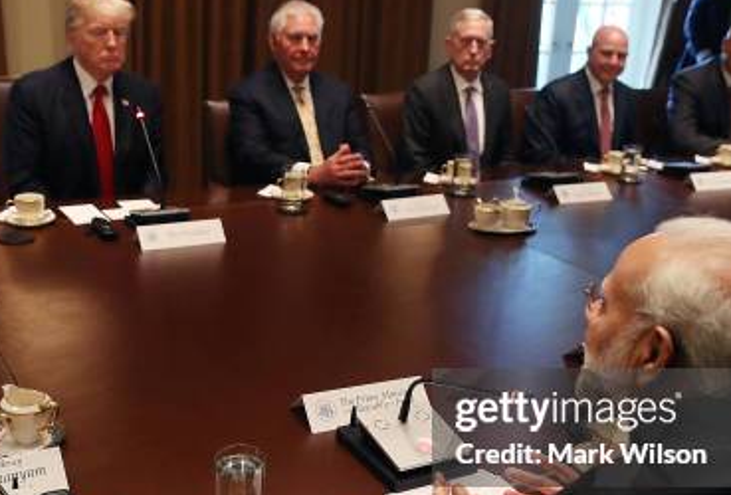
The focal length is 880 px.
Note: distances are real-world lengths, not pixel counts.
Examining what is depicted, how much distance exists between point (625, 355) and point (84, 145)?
2333 mm

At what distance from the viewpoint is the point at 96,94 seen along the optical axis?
2965mm

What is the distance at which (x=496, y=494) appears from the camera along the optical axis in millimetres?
1200

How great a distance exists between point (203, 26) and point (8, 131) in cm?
195

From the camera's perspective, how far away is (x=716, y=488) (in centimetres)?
87

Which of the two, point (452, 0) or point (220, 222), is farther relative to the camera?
point (452, 0)

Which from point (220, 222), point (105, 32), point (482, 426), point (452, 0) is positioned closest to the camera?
point (482, 426)

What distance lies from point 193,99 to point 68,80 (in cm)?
179

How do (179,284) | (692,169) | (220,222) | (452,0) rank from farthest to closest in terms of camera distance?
(452,0) → (692,169) → (220,222) → (179,284)

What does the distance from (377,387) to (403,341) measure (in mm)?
261

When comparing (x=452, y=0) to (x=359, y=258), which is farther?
(x=452, y=0)

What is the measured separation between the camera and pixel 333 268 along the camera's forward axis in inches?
81.0

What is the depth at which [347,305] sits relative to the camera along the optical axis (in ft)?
5.96

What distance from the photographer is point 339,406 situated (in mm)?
1350

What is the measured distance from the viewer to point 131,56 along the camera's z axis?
14.6 feet

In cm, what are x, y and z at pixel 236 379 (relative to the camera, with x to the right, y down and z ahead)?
(-22, 22, 147)

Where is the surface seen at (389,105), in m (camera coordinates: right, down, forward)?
(0.10, -0.60, 3.76)

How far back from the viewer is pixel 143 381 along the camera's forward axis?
143 cm

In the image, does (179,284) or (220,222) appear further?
(220,222)

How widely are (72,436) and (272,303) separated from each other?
0.63 metres

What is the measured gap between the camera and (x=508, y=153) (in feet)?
12.8

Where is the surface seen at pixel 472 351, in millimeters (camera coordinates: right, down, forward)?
(197, 193, 1626)

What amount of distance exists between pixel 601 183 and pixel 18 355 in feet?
6.91
